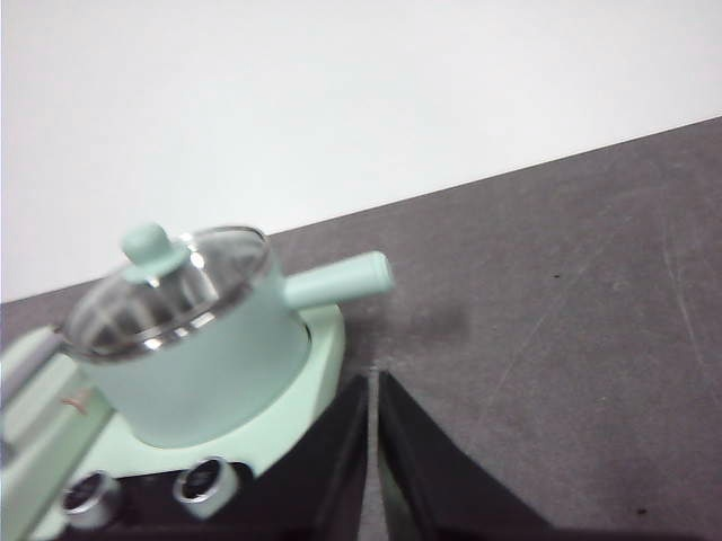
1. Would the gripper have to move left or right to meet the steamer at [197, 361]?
left
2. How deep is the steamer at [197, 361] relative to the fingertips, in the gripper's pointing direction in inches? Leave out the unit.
7.2
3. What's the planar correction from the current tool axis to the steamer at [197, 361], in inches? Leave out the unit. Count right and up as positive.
[-4.4, -4.1]
